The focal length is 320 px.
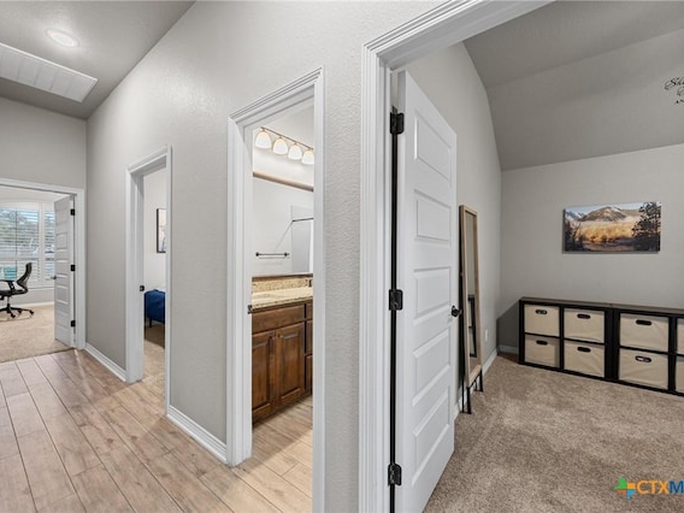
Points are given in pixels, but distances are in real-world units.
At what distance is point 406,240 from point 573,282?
138 inches

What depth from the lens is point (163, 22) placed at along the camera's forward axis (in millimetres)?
2367

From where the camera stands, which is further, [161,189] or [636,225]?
[161,189]

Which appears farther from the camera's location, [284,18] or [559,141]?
[559,141]

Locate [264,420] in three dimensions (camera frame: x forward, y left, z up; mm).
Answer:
(2365, 583, -1227)

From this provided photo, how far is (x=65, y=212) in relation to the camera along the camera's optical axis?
397 cm

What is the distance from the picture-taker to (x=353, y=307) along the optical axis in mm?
1349

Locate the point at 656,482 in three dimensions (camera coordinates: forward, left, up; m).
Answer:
(1.86, -1.78, -1.28)

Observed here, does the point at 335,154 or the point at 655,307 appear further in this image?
the point at 655,307

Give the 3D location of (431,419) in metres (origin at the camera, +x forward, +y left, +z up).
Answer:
(1.69, -0.47, -0.86)

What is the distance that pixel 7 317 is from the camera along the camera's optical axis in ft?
18.8

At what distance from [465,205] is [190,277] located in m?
2.25

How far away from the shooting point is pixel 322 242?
1447 millimetres

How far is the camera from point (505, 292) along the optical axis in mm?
4289

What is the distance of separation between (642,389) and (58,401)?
17.1ft

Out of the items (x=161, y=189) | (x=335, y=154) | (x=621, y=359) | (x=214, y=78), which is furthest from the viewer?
(x=161, y=189)

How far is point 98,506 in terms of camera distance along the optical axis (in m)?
1.56

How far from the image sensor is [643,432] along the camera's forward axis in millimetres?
2360

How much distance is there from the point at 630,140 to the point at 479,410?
319cm

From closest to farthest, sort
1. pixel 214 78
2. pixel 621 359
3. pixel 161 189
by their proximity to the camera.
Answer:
pixel 214 78 → pixel 621 359 → pixel 161 189

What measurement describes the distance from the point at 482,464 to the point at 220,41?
121 inches

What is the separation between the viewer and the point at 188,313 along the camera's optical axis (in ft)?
7.28

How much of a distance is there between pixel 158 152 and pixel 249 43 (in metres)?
1.25
